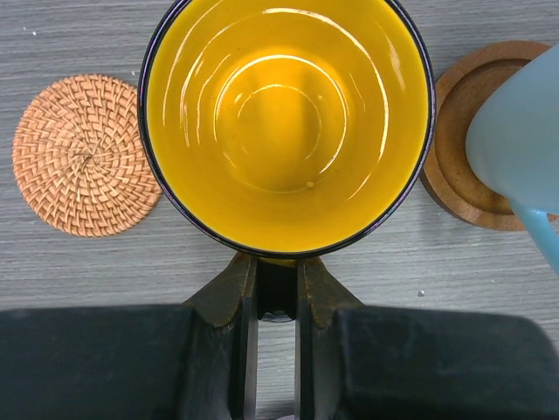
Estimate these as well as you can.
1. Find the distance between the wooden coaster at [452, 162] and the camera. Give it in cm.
20.0 centimetres.
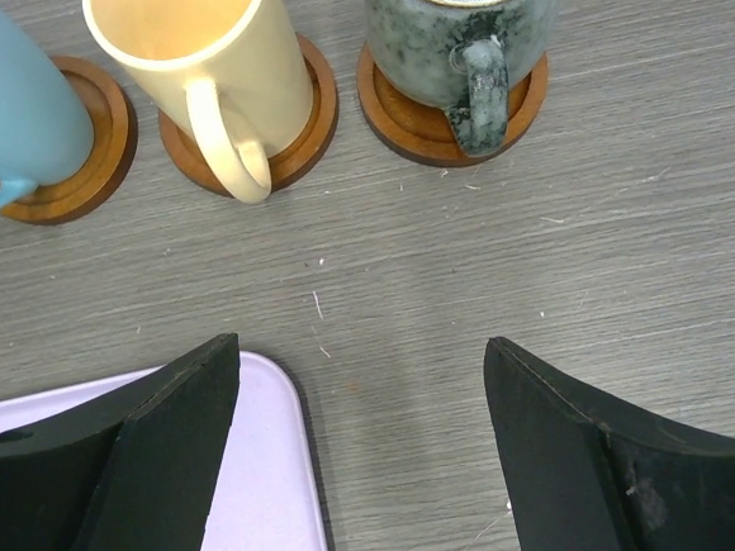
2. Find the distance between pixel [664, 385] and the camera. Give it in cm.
25.2 centimetres.
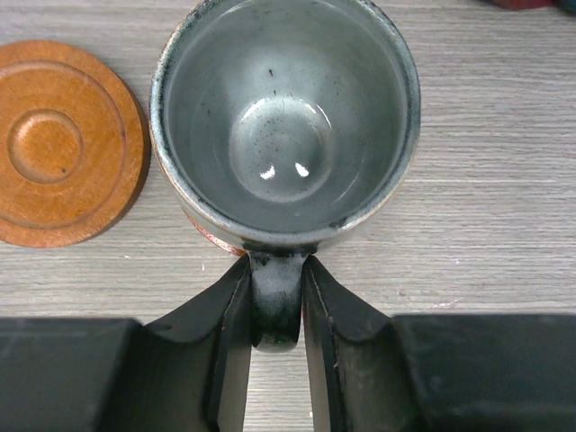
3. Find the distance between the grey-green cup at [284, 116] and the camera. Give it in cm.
13.2 centimetres.
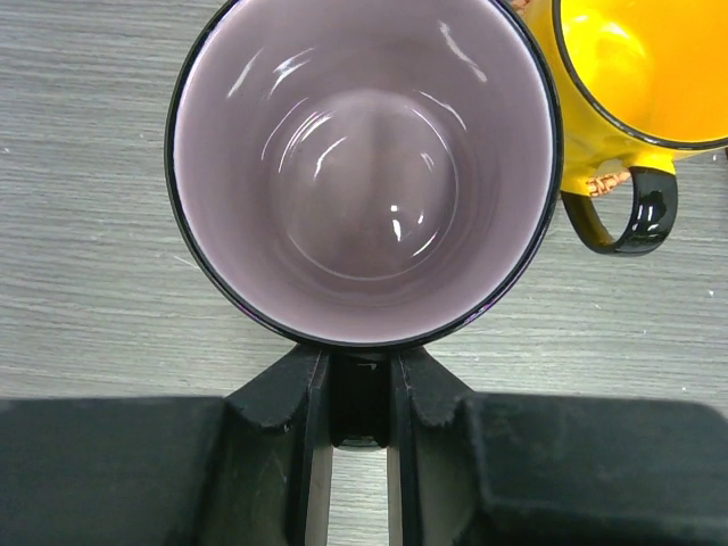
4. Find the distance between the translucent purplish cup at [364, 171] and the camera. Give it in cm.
13.8 centimetres.
